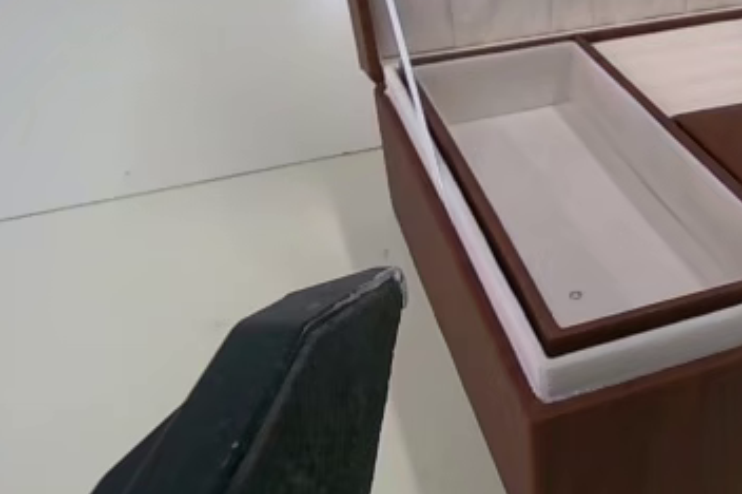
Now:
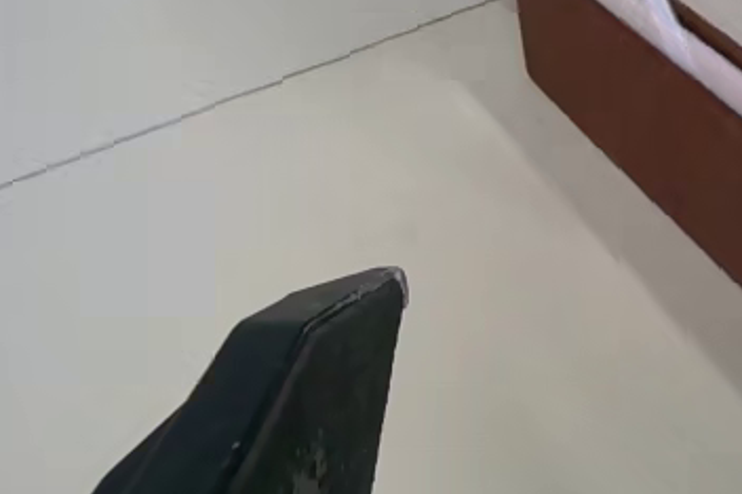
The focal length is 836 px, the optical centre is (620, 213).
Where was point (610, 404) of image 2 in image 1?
out of view
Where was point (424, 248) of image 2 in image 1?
hidden
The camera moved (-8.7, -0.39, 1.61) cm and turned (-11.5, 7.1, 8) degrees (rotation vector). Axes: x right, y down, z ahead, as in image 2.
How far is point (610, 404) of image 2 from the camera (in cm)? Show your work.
Same point in image 1: out of view, so can't triangulate
Estimated depth ≈ 18.6 cm
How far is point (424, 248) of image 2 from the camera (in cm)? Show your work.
Same point in image 1: hidden, so can't triangulate
Estimated depth ≈ 22.3 cm
